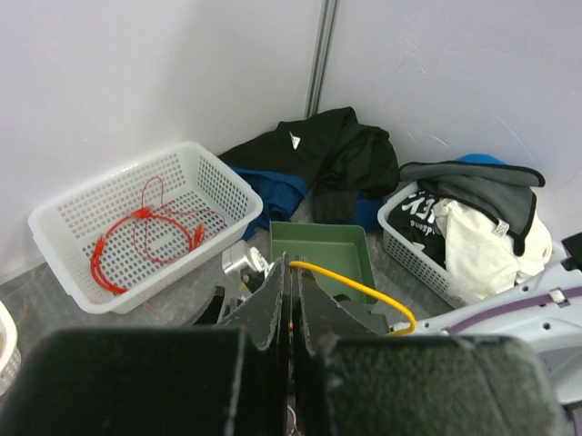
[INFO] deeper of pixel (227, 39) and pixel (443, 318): pixel (227, 39)
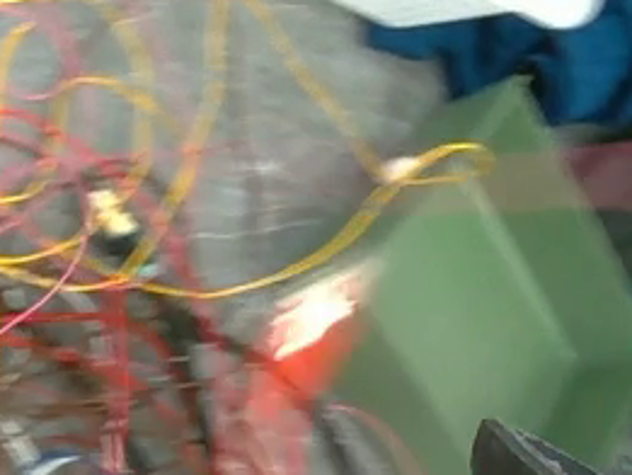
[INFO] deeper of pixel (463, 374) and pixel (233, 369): pixel (463, 374)
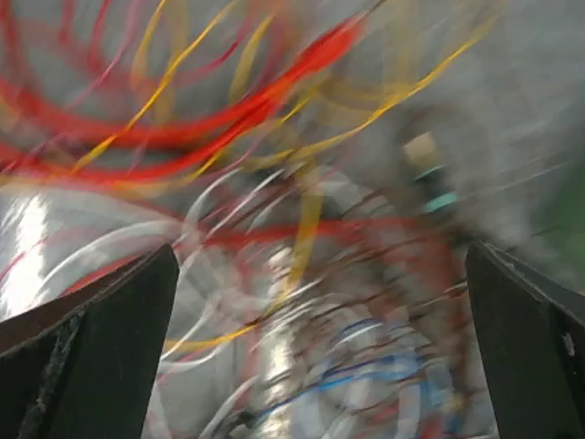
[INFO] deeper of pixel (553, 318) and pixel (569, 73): pixel (569, 73)
